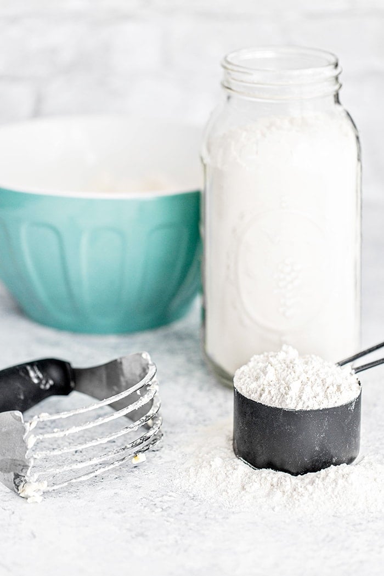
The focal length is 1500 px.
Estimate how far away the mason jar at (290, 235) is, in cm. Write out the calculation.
Endpoints: (231, 53), (229, 382)
Physical size: about 23.3 cm
Size in the image = sqrt((231 - 229)^2 + (382 - 53)^2) = 329 px
Depth = focal length * physical size / size in the image = 1500 * 23.3 / 329 = 106.2 cm
